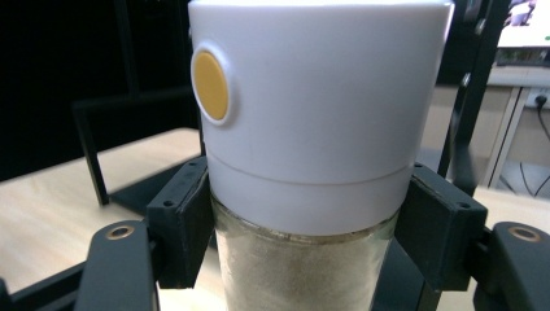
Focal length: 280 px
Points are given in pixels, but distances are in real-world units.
The distance separating the spot at pixel (454, 263) and the spot at pixel (265, 49) is roughly 7 centimeters.
Between the spot at pixel (454, 263) and the spot at pixel (529, 202), the object deeper in the scene is the spot at pixel (529, 202).
The estimated distance from the spot at pixel (529, 202) to the spot at pixel (337, 233) is 57 centimeters.
Going straight from the spot at pixel (533, 40) to the spot at pixel (532, 58) covers 10 centimeters.
Of the spot at pixel (265, 49) and the spot at pixel (532, 58), the one in front from the camera's view is the spot at pixel (265, 49).
The depth of the spot at pixel (337, 233) is 7 centimeters.
The spot at pixel (533, 40) sits 130 centimeters from the camera.
The camera sees the spot at pixel (505, 93) at a depth of 122 centimeters.
